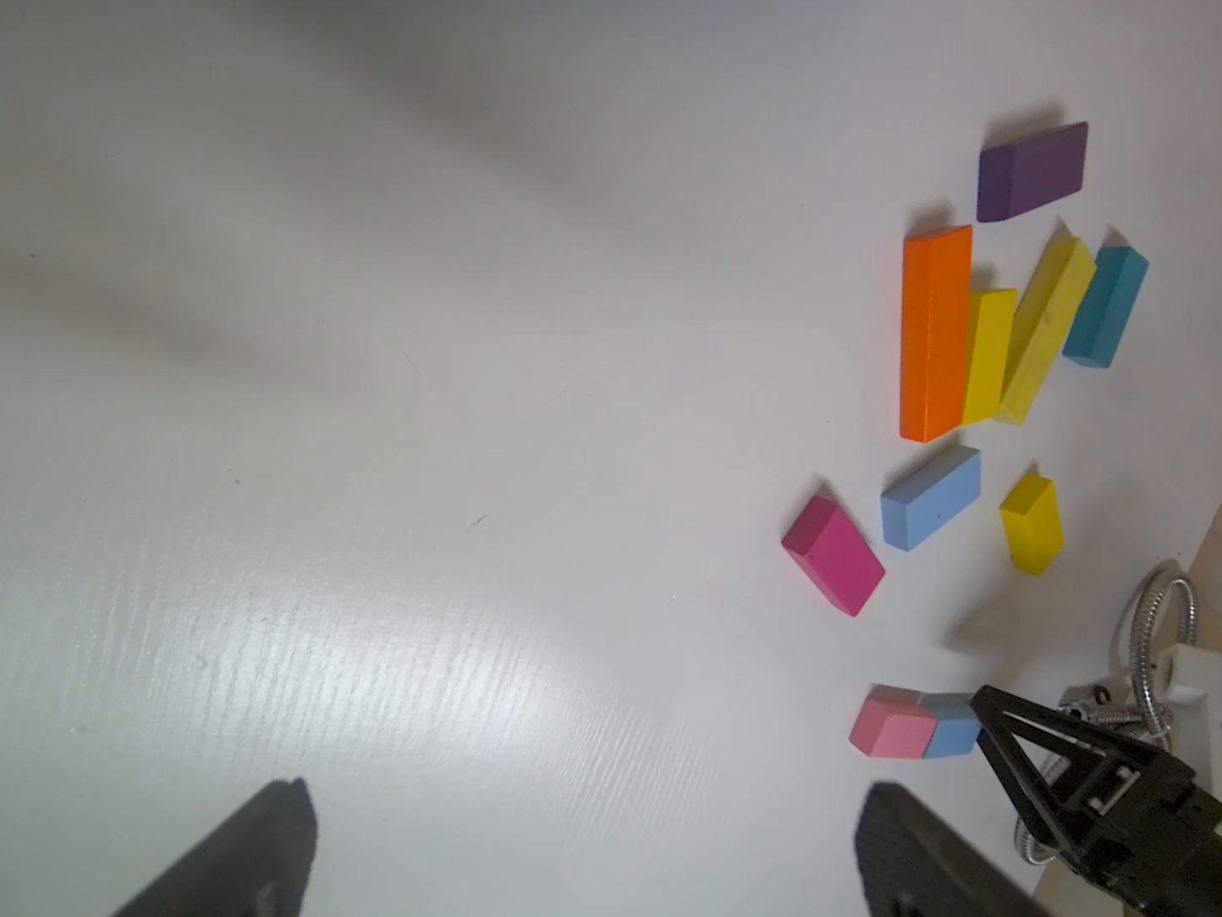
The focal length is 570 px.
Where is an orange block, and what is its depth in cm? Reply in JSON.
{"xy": [940, 251], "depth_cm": 24.7}
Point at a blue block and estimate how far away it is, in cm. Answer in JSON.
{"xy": [940, 487], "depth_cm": 29.3}
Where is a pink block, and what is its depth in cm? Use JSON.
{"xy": [828, 547], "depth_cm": 26.4}
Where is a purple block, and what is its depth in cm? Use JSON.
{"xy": [1031, 173], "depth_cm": 26.1}
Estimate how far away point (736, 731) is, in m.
0.290
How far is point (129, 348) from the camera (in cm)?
14.0
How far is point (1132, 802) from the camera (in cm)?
29.8
